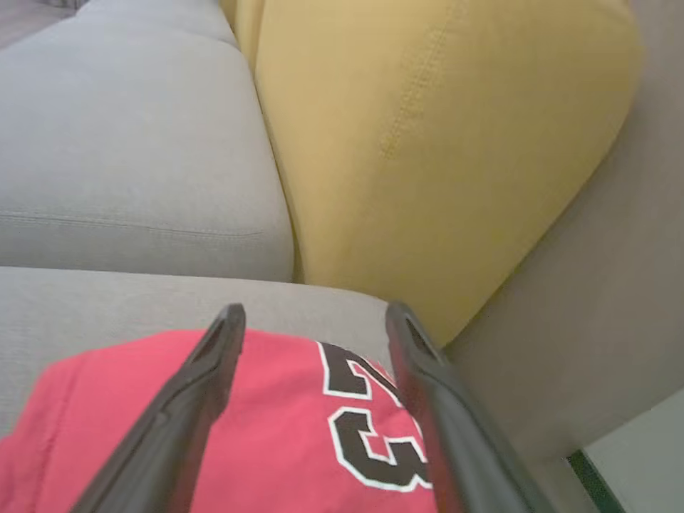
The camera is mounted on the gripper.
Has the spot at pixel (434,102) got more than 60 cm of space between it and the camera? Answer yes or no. No
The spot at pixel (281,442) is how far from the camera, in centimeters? The depth is 15 cm.
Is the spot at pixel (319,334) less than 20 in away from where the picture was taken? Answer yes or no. Yes
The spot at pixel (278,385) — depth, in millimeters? It's about 172 mm away.
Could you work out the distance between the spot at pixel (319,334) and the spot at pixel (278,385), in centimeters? My estimate is 13 cm.
